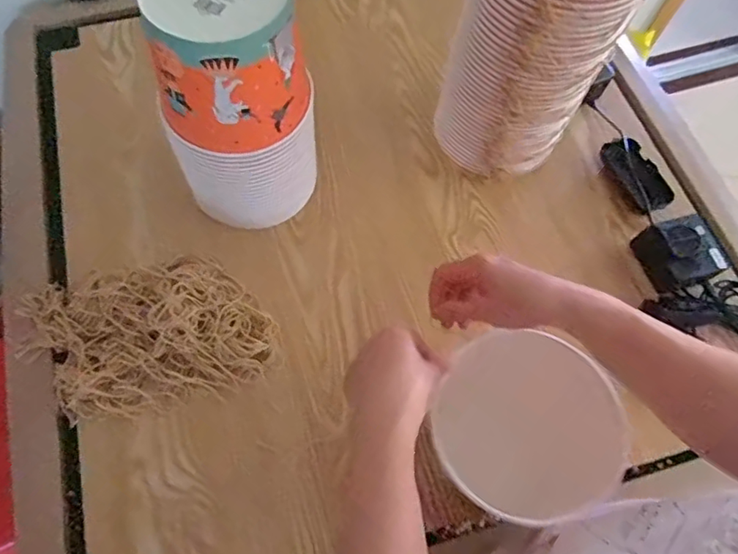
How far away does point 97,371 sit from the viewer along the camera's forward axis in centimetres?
56.5

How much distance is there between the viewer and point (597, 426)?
2.046 ft

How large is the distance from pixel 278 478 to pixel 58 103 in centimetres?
58.6

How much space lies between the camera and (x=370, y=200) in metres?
0.698

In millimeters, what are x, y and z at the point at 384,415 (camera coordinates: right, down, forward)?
(17, 154, 608)

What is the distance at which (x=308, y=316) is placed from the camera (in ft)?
2.059

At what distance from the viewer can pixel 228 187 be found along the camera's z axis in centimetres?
64.4

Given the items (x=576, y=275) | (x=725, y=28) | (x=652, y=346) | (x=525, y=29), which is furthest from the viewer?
(x=725, y=28)

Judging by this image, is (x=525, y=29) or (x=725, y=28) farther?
(x=725, y=28)

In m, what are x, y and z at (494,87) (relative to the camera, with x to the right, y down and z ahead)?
(0.136, -0.206, 0.586)

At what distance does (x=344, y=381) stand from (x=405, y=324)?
0.318 ft

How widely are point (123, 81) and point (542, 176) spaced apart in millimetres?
610

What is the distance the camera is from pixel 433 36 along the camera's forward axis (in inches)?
29.96

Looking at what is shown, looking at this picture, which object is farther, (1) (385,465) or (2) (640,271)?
(2) (640,271)

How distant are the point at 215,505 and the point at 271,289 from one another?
238mm

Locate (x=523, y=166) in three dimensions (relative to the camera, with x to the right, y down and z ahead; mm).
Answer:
(204, -147, 725)

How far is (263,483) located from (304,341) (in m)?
0.155

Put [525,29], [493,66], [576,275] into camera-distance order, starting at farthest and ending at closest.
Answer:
[576,275], [493,66], [525,29]

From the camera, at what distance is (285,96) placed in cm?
50.5

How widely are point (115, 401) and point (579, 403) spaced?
0.512m

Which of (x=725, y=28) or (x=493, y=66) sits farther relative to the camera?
(x=725, y=28)

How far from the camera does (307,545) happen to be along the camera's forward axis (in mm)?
547

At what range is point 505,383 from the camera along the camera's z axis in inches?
25.29
